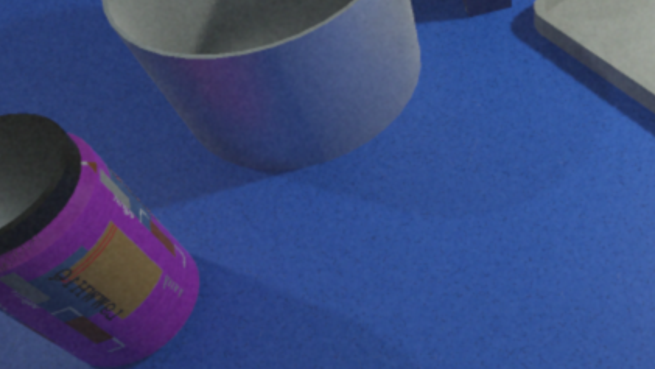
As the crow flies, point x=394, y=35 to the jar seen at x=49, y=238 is two hundred forty-three millimetres.
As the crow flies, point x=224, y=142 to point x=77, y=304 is one hundred fifty-seven millimetres.
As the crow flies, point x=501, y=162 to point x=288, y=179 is one hundred fifty-five millimetres.
